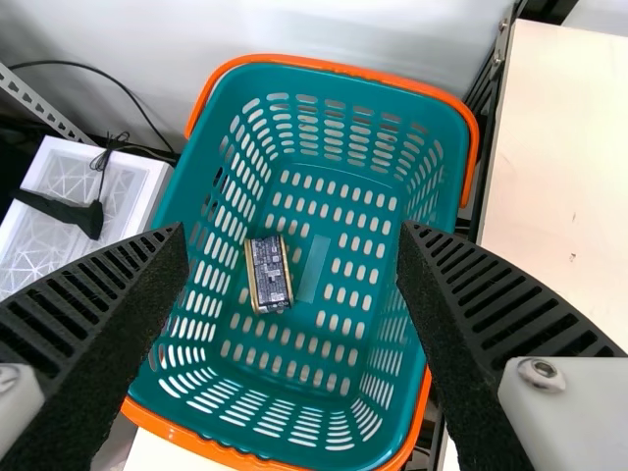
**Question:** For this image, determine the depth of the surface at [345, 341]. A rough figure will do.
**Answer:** The distance from the camera to the surface at [345, 341] is 20 in.

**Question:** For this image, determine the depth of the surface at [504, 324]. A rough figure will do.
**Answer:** The distance from the camera to the surface at [504, 324] is 3 in.

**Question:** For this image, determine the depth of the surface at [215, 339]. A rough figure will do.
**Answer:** The distance from the camera to the surface at [215, 339] is 20 in.

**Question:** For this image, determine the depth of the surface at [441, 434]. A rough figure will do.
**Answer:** The distance from the camera to the surface at [441, 434] is 11 in.

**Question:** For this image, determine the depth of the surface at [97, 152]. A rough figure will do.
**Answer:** The distance from the camera to the surface at [97, 152] is 27 in.

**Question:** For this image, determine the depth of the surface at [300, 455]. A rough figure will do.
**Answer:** The distance from the camera to the surface at [300, 455] is 12 in.

